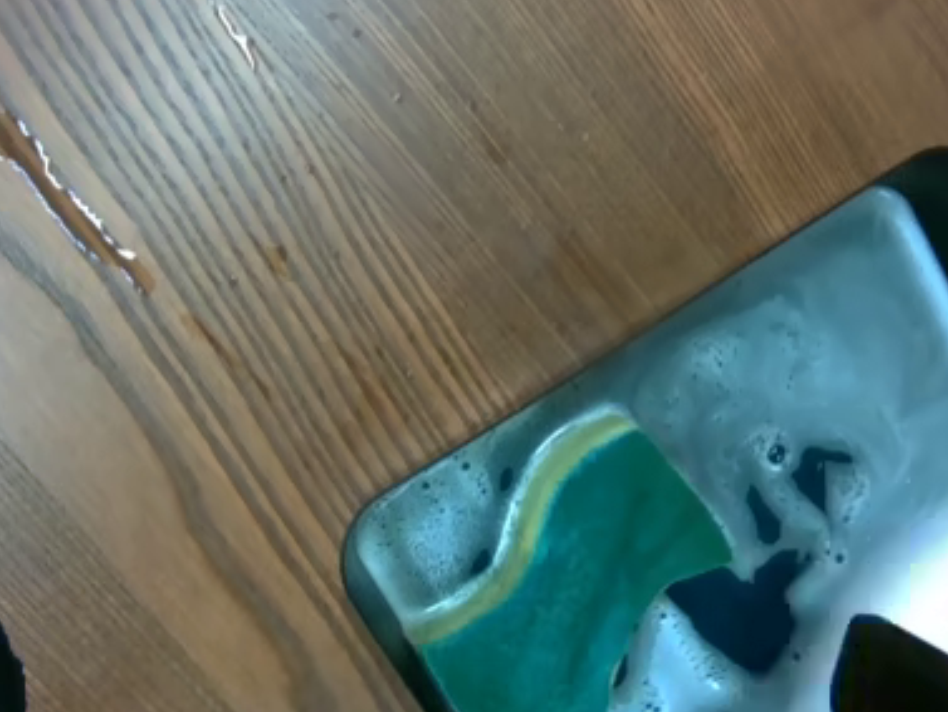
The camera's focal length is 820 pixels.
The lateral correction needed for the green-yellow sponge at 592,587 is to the right.
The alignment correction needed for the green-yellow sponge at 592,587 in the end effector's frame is 6 centimetres right and 11 centimetres down.
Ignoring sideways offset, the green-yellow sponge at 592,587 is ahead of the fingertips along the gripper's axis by 14 centimetres.
